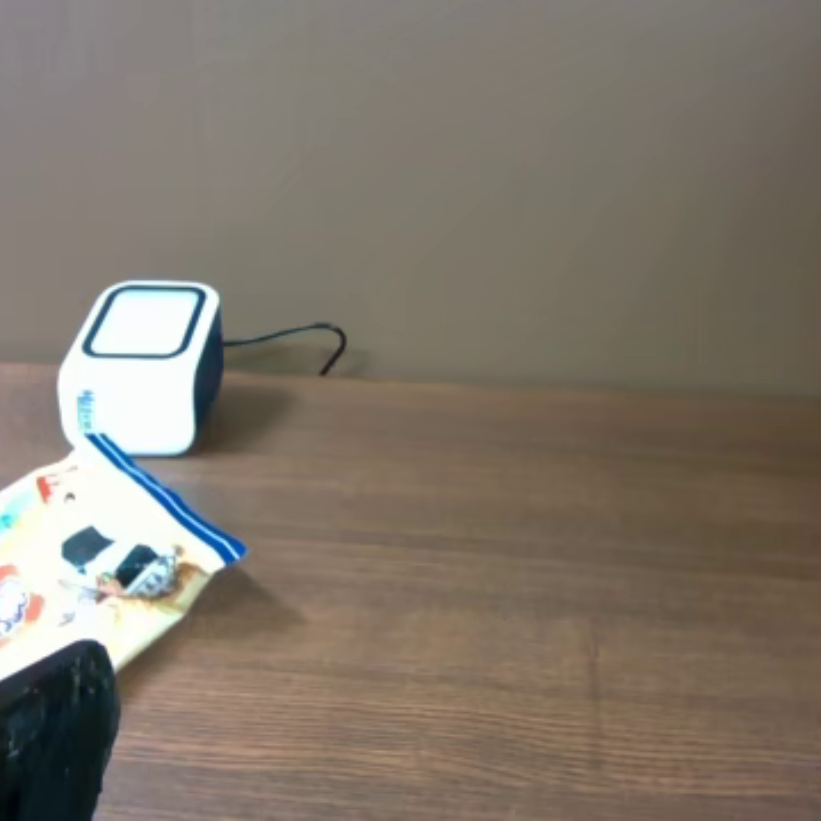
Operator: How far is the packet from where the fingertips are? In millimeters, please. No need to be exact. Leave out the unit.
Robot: 303
